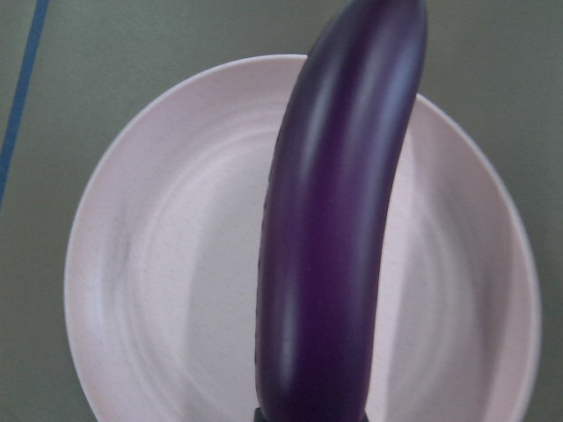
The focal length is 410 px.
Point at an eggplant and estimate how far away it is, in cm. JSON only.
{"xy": [339, 142], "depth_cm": 11.1}
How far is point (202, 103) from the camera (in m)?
0.245
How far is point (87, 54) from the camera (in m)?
0.294
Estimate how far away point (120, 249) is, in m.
0.253
